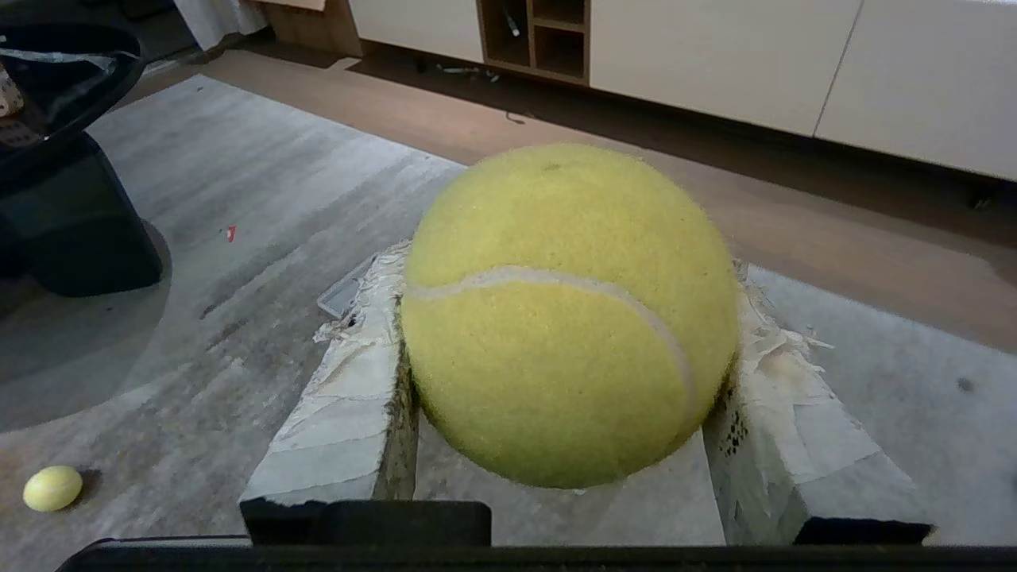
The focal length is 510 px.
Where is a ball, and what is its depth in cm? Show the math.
Position in the image: (51, 493)
Endpoints: (52, 466), (52, 511)
Size in pixels = 511 - 466 = 45 px
Actual size ≈ 6.4 cm
Depth = focal length × actual size / size in pixels = 510 × 6.4 / 45 = 72.5 cm
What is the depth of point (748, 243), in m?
1.10
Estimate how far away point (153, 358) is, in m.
0.99
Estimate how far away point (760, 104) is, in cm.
119.6
